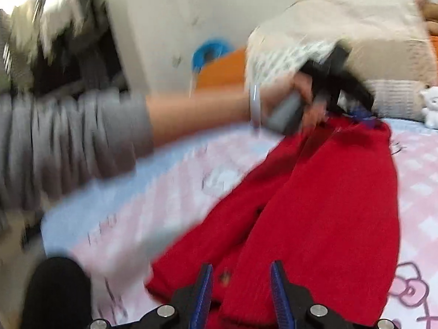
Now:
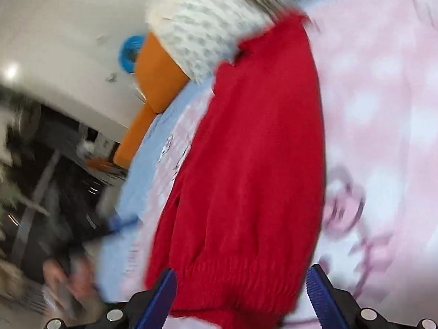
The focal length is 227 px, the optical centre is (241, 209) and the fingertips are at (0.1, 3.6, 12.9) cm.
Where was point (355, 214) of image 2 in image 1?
[422, 296]
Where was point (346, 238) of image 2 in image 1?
[415, 309]
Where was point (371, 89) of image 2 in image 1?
out of view
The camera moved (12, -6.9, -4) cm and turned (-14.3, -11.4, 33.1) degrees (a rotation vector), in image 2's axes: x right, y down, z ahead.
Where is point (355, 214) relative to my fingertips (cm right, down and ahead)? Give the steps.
Match in image 1: (422, 296)
Lens distortion: too large to triangulate
Depth by eye ≈ 16.0 cm
Right of the camera ≈ 8.8 cm
Down from the camera ≈ 0.4 cm
From the fingertips = (right, down, depth) - fingertips = (8.8, 0.4, 16.0) - (0.1, 3.6, 12.9) = (8.7, -3.2, 3.1) cm
Would the fingertips close on that exact spot? no
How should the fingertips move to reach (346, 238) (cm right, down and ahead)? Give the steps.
Match in image 1: (415, 309)
Lens distortion: too large to triangulate
Depth by eye ≈ 15.8 cm
Right of the camera ≈ 8.0 cm
Down from the camera ≈ 2.2 cm
From the fingertips = (right, down, depth) - fingertips = (8.0, 2.2, 15.8) - (0.1, 3.6, 12.9) = (7.9, -1.4, 2.9) cm
Would the fingertips close on that exact spot? no
